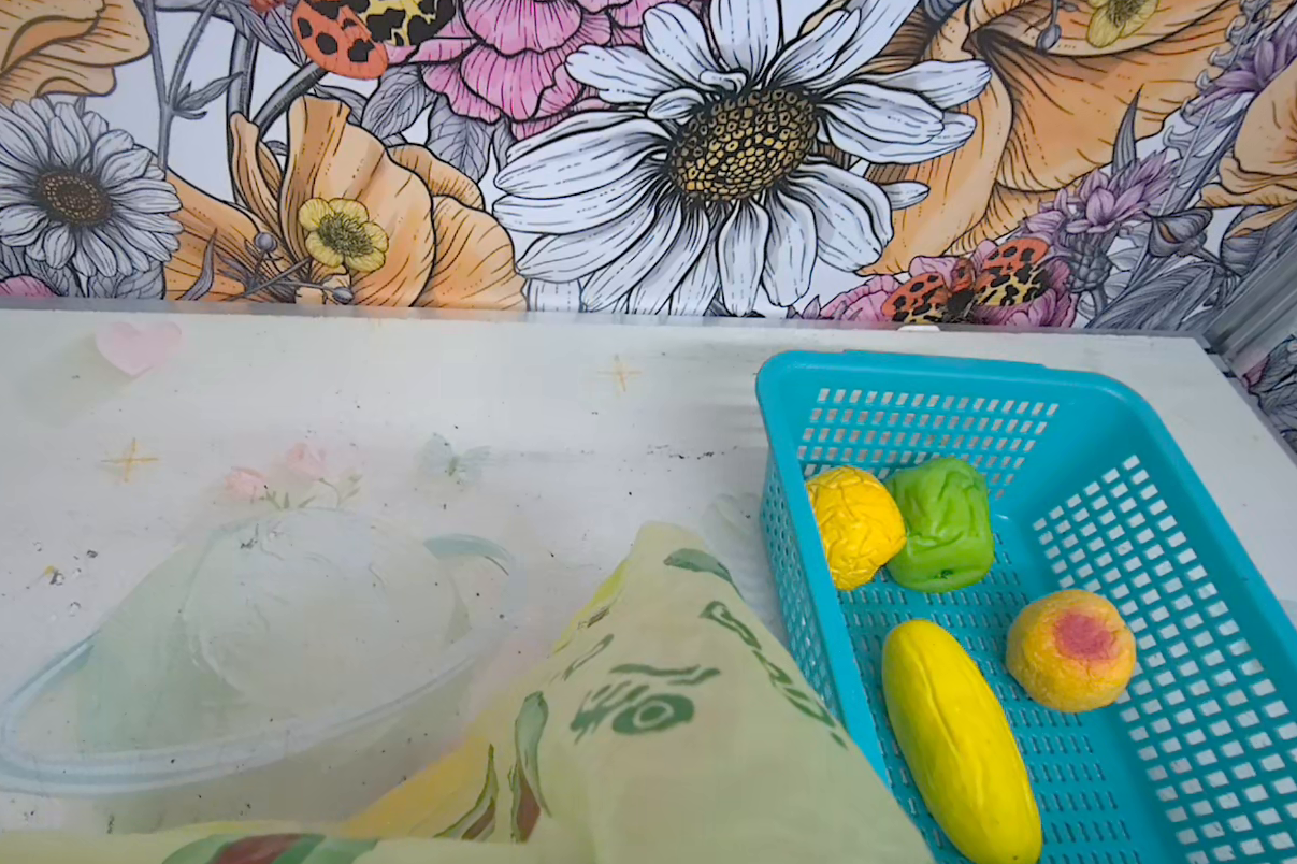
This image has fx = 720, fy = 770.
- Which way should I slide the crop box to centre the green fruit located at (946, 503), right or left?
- Right
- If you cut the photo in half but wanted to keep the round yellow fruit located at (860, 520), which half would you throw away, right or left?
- Left
